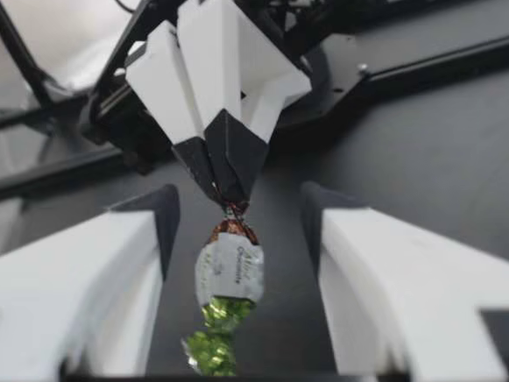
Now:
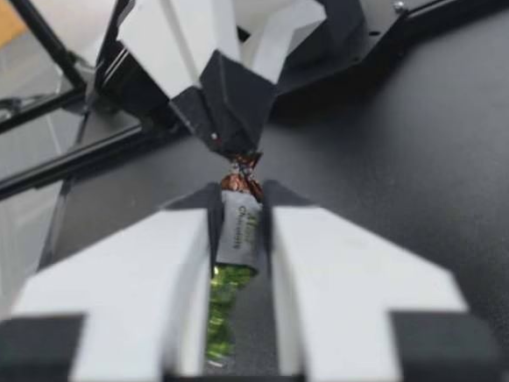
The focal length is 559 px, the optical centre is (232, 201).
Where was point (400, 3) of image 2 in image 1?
[364, 65]
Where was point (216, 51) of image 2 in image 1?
[223, 110]
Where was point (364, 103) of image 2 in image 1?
[323, 155]
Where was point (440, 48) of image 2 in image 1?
[396, 111]
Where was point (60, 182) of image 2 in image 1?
[18, 199]
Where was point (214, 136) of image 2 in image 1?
[213, 185]
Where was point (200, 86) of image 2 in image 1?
[203, 138]
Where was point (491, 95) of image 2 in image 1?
[438, 161]
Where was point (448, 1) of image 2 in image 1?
[407, 69]
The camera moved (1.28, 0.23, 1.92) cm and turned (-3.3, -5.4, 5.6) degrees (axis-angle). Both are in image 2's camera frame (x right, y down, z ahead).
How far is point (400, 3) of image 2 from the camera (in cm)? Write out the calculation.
Same point in image 1: (364, 65)
Lens distortion: small
With the camera's turn undone = (364, 65) rotated by (3.3, 5.4, -5.6) degrees = (407, 11)
Shift in y = 11 − 3 = 8 px, too small to triangulate
Estimated depth ≈ 59.1 cm
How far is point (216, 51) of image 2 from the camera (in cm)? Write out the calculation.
Same point in image 1: (223, 110)
Lens distortion: small
With the camera's turn undone = (223, 110) rotated by (3.3, 5.4, -5.6) degrees = (265, 75)
Shift in x = 265 − 216 = 49 px
Pixels from centre = 265 − 232 = 33 px
Depth = (focal length × move right − pixels from centre × move ahead) ÷ shift = (559 × 1.28 − 33 × 1.92) ÷ 49 = (715.52 − 63.36) ÷ 49 = 652.16 ÷ 49 = 13.3 cm
